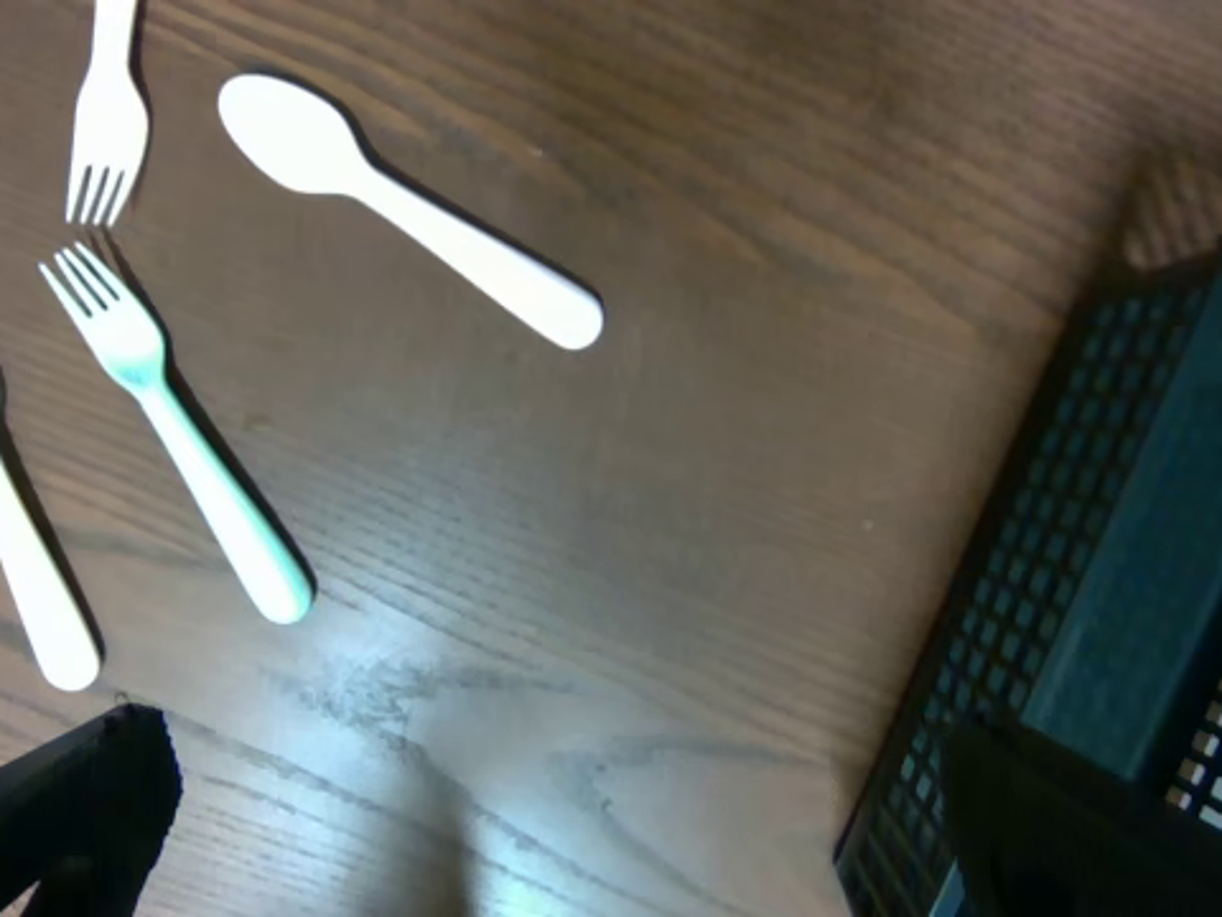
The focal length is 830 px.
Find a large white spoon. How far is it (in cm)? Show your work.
Location: (291, 131)
Opposite edges: (222, 88), (597, 338)
Span in pixels = √((597 − 222)² + (338 − 88)²) = 451 px
Real span ≈ 16.6 cm
Distance = focal length × real span / span in pixels = 830 × 16.6 / 451 = 30.5 cm
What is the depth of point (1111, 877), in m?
0.068
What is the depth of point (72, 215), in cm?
31.0
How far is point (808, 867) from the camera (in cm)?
34.3
